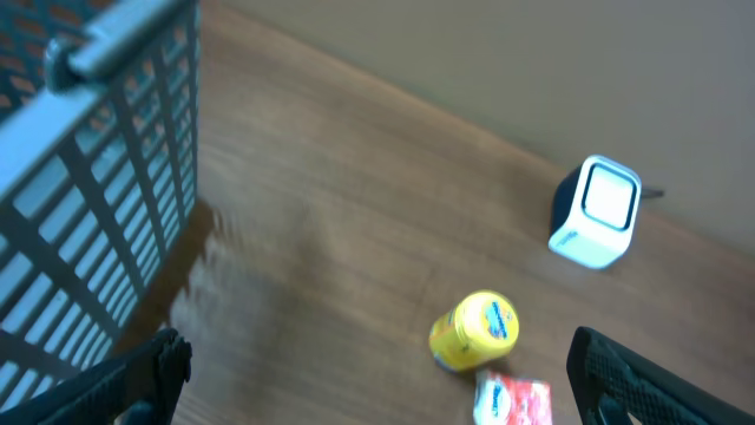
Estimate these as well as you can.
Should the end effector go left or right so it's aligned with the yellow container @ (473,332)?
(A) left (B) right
B
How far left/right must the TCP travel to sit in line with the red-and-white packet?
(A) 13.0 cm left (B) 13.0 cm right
B
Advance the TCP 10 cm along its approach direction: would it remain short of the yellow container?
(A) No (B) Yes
B
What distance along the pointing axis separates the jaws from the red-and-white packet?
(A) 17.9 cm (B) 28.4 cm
A
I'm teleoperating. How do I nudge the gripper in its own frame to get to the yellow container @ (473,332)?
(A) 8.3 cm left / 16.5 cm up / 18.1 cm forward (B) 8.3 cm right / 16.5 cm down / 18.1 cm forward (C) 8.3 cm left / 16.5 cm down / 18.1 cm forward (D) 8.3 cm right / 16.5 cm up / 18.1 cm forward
B
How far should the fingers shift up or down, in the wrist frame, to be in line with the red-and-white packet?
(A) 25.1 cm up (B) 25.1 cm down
B
